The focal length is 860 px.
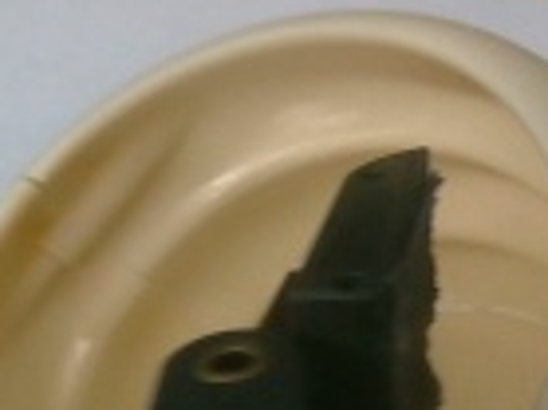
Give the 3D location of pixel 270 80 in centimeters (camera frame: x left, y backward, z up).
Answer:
(0.0, -13.0, 1.8)

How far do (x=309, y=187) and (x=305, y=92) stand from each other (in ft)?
0.061

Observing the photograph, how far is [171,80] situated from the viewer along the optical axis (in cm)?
12.8

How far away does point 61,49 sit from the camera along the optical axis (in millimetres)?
318

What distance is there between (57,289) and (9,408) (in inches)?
0.69

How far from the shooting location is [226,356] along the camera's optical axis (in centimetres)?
7.3

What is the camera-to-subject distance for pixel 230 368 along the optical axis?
72 millimetres

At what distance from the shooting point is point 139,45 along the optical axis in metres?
0.303

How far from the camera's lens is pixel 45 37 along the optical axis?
0.326 metres

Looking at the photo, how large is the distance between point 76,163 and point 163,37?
0.178 meters

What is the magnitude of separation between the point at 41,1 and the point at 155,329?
0.222 metres

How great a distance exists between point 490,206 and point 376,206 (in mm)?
61

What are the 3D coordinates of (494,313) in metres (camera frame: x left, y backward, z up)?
(-0.047, -0.180, -0.024)

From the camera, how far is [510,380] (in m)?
0.173

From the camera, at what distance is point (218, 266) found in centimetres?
15.0

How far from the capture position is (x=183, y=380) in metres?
0.070

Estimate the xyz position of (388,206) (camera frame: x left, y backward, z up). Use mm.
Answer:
(-12, -88, 0)
